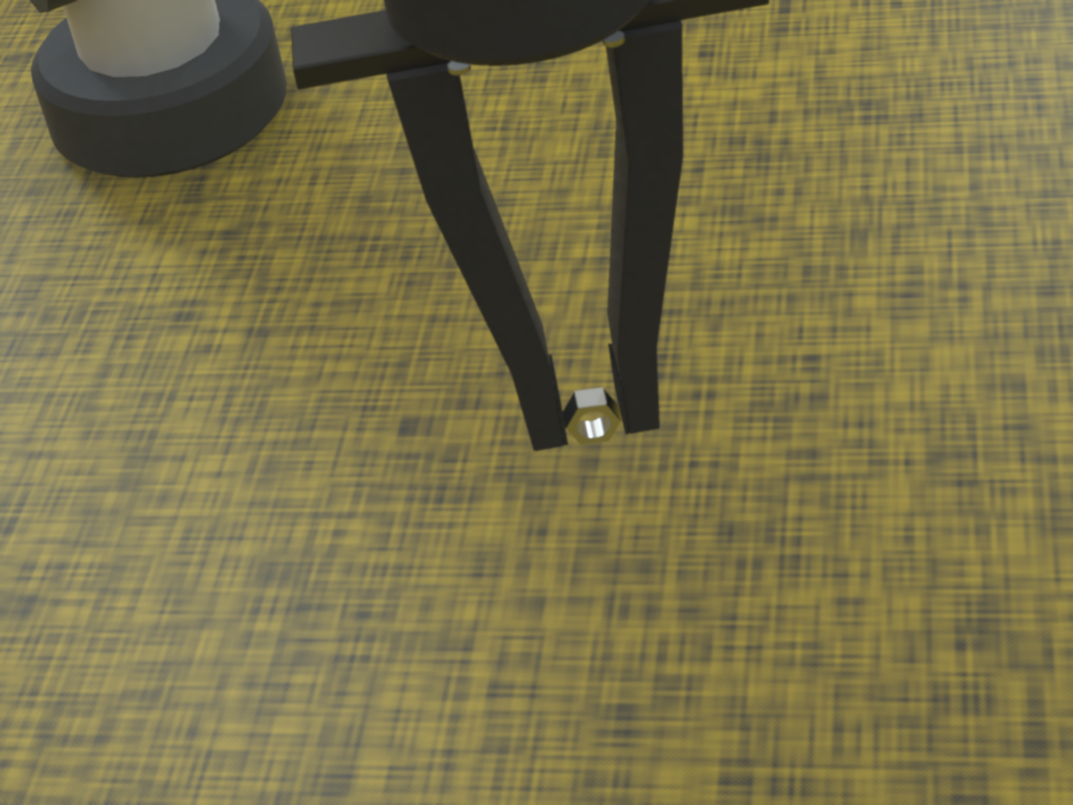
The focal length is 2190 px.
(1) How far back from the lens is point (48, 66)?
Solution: Roughly 33.0 inches from the viewpoint.
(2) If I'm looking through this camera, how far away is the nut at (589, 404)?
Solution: Close to 22.1 inches.
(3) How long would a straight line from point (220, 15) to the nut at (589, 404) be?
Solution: approx 13.9 inches
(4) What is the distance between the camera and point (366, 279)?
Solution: It's about 30.2 inches away.
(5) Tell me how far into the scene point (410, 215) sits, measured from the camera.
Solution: The camera is 31.2 inches from point (410, 215).
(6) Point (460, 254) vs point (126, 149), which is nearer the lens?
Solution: Point (460, 254) is closest.
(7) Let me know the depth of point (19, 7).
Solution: 37.3 inches from the camera.
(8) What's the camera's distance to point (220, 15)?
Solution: About 33.5 inches from the camera.
